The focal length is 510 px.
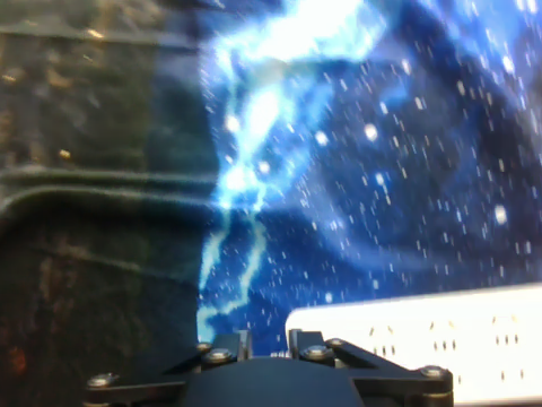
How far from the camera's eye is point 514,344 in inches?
13.85

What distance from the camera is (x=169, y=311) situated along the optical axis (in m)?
0.421

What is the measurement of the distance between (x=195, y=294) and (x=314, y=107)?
179mm

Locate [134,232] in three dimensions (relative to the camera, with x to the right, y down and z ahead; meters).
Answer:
(-0.113, 0.024, 0.427)

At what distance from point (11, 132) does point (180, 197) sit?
0.163m

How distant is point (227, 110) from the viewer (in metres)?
0.417

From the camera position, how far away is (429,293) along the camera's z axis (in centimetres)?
38.7

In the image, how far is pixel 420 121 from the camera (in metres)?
0.391

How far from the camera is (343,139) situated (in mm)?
401

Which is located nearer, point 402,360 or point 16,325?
point 402,360

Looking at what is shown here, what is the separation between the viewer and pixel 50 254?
1.440ft

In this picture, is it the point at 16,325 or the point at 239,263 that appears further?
the point at 16,325

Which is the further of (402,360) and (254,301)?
(254,301)

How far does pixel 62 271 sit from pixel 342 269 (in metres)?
0.236

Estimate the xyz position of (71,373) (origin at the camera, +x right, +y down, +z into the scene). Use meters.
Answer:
(-0.167, 0.143, 0.434)

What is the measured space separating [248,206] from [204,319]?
0.325ft

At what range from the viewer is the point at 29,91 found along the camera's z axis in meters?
0.446
